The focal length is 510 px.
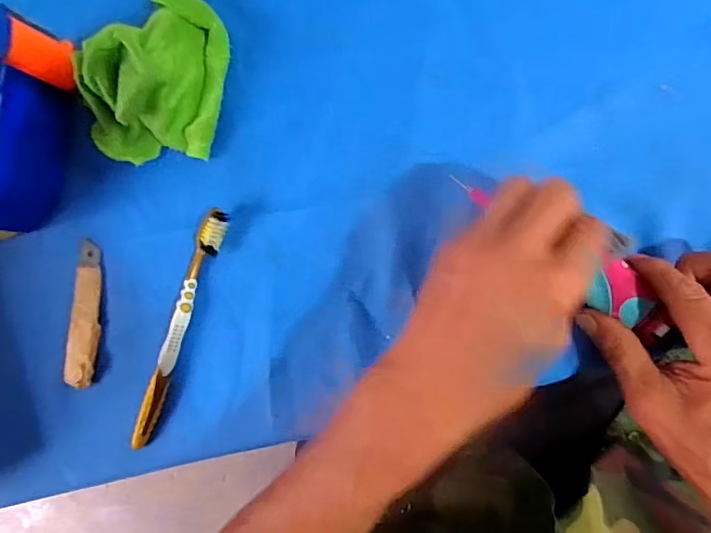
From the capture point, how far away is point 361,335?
1.161ft

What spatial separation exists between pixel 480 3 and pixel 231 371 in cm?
31.3

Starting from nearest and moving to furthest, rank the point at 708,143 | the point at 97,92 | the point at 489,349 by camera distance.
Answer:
the point at 489,349, the point at 708,143, the point at 97,92

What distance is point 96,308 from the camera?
0.409m

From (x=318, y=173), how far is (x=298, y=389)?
6.12 inches

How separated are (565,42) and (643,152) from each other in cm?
8.9

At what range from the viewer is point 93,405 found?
400 mm

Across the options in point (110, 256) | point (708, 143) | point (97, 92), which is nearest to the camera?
point (708, 143)

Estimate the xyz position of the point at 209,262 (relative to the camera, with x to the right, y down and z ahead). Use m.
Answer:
(-0.105, -0.002, 0.382)

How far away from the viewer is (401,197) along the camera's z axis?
355 millimetres

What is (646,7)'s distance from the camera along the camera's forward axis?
12.73 inches

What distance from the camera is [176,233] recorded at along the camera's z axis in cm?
39.5

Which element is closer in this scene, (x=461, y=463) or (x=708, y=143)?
(x=708, y=143)

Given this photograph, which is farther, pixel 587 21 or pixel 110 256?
pixel 110 256

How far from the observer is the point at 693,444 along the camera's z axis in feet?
0.852

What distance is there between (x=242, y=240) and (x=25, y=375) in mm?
211

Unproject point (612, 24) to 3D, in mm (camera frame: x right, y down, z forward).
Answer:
(168, -157, 327)

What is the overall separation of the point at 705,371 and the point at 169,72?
38.6 cm

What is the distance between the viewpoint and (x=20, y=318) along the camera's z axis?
42.1 centimetres

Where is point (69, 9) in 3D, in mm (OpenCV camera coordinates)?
(-218, -197, 416)

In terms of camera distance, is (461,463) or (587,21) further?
(461,463)

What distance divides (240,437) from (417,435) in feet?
0.559

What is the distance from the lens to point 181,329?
1.256 feet
